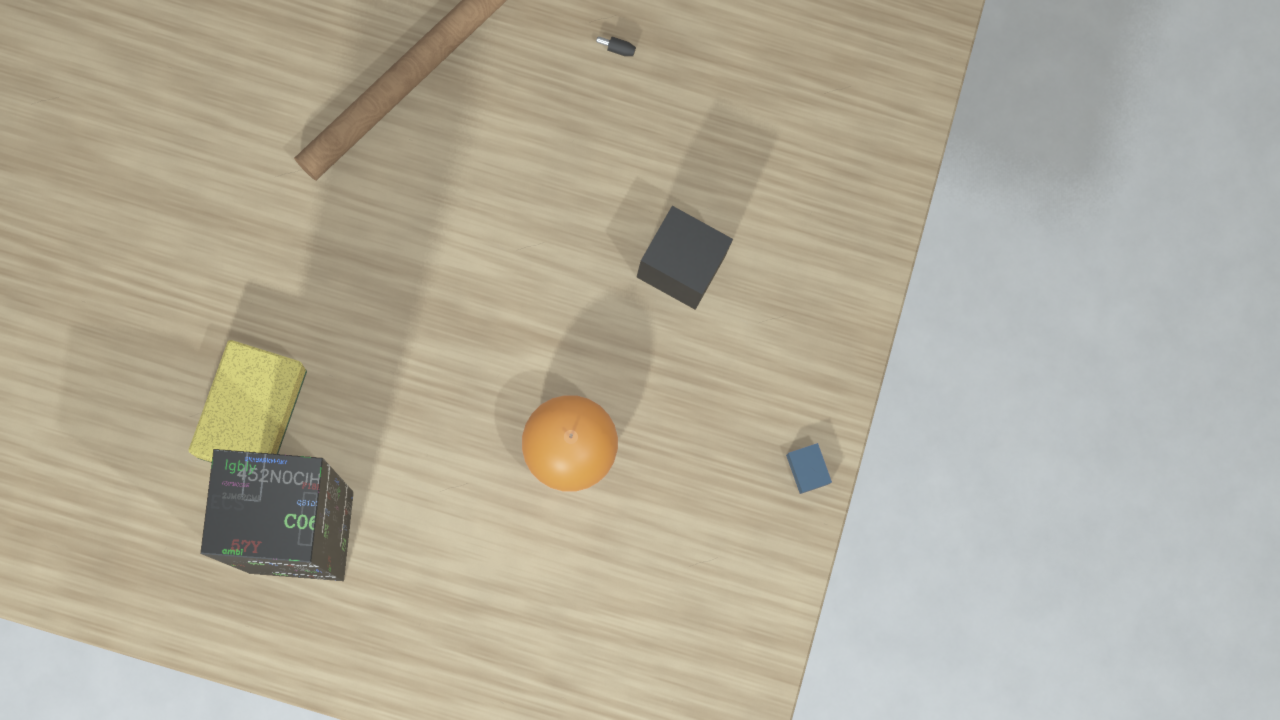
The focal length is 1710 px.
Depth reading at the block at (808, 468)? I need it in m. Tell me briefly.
I'd say 1.33 metres.
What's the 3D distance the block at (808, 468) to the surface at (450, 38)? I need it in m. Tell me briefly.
It comes to 0.44 metres.
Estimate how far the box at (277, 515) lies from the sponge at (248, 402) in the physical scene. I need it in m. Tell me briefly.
My estimate is 0.20 metres.
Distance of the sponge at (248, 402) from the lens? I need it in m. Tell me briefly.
That's 1.30 metres.
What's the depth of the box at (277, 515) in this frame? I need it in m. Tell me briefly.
About 1.12 metres.
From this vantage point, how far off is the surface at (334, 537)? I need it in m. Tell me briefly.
1.22 metres, roughly.
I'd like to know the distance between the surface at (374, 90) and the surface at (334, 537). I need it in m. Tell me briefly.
Best guess: 0.37 metres.
